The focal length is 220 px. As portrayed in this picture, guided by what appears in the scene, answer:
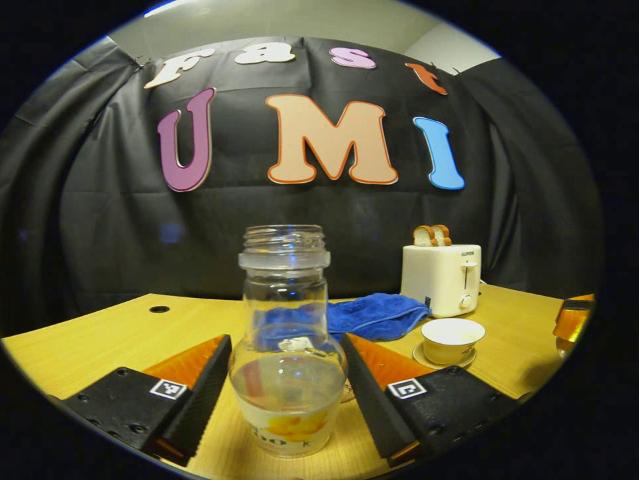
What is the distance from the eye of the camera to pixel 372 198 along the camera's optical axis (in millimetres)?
550

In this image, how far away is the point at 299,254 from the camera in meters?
0.089

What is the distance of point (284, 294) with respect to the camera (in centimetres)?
8.6

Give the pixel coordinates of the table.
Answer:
(80, 340)

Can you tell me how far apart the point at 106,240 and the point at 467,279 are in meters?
0.969

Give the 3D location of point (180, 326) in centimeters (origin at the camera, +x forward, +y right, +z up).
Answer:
(32.3, -27.0, -19.8)

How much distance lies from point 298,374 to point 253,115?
64.1 centimetres

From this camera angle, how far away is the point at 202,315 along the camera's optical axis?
399 mm

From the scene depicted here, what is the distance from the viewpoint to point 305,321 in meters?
0.090

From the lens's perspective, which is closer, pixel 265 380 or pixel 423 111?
pixel 265 380

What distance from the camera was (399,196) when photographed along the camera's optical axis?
0.565 m

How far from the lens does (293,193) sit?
51.5cm

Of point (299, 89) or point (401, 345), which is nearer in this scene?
point (401, 345)

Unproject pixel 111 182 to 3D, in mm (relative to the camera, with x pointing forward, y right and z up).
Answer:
(412, -656, 223)

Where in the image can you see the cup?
(450, 340)

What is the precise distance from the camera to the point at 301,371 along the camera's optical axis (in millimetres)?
81

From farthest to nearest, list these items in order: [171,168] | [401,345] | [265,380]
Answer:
[171,168] > [401,345] > [265,380]

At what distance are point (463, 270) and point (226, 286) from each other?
559mm

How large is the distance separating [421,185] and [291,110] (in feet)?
1.502
